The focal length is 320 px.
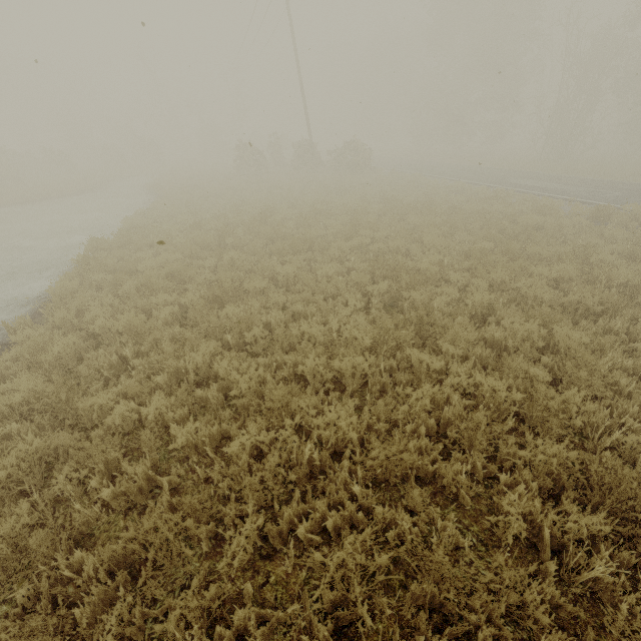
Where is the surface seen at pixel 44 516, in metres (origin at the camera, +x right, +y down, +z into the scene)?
(-2.97, 2.11, 3.46)

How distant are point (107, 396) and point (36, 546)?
1919 mm

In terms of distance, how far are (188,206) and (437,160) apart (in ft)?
99.8

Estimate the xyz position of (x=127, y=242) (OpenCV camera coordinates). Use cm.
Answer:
(-665, -268, 1106)

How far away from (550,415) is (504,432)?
2.32 ft

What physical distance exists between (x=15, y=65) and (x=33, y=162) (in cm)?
3276

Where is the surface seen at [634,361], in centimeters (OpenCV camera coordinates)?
(483, 62, 493)

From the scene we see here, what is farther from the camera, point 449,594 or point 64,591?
point 64,591

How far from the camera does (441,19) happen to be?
108 feet

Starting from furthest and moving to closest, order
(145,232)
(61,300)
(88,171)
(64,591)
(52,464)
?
(88,171), (145,232), (61,300), (52,464), (64,591)

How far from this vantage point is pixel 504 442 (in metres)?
3.67

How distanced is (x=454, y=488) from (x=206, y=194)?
1849 centimetres

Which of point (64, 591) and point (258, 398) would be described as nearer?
point (64, 591)

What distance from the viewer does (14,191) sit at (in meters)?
21.4

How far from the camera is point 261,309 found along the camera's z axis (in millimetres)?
6660

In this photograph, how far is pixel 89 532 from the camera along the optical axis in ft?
10.8

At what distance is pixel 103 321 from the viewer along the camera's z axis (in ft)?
20.1

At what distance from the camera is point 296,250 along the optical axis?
9758 mm

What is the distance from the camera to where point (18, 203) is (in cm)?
2095

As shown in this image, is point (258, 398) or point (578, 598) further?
point (258, 398)

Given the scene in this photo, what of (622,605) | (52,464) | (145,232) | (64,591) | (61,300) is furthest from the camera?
(145,232)
